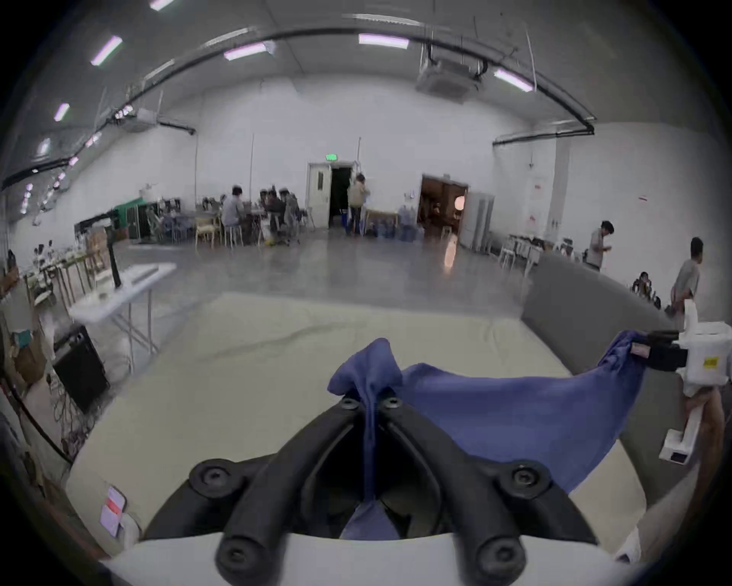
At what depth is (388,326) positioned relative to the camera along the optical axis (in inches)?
41.72

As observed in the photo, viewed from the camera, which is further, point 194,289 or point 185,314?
point 194,289

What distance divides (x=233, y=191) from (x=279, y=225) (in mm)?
1346

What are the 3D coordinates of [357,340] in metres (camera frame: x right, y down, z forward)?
(-0.040, 0.205, 0.945)

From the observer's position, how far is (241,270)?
9.607ft

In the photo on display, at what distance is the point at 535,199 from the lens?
5.666 m

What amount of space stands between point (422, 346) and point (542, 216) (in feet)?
25.789

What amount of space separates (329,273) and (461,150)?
6243 mm

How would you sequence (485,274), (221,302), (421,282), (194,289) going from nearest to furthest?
(221,302) < (194,289) < (421,282) < (485,274)

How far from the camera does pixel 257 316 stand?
1.013 m

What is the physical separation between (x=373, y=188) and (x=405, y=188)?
103.4 centimetres

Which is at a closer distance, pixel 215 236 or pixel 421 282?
pixel 421 282

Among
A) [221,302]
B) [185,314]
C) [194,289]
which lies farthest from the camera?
[194,289]

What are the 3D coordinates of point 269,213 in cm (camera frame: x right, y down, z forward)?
(-200.6, -166.0, 402.9)

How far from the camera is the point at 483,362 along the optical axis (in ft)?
2.792

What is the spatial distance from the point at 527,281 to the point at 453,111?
18.970ft

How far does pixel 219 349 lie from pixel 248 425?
40.2cm

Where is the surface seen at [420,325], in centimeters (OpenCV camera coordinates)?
(28.2, 16.5, 109.8)

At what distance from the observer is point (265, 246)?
4.328 metres

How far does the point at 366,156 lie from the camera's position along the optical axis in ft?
19.055

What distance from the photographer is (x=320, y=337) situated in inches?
36.60

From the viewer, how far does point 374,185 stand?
6201 mm
